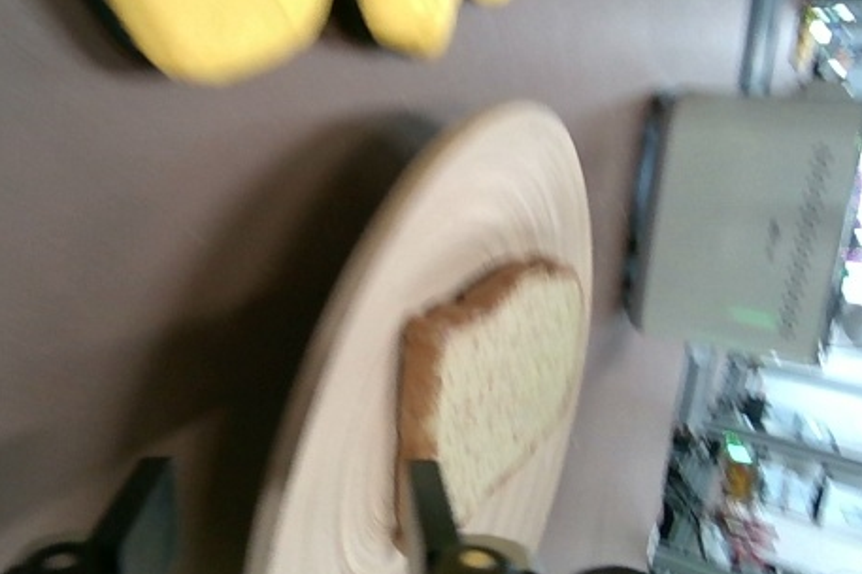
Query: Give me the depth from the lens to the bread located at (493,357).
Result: 280 millimeters
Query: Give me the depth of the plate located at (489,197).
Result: 272 millimeters
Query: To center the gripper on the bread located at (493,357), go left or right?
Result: right
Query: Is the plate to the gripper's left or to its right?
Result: right
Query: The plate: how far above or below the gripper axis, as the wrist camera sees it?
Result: up 71 millimeters
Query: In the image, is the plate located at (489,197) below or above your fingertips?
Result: above
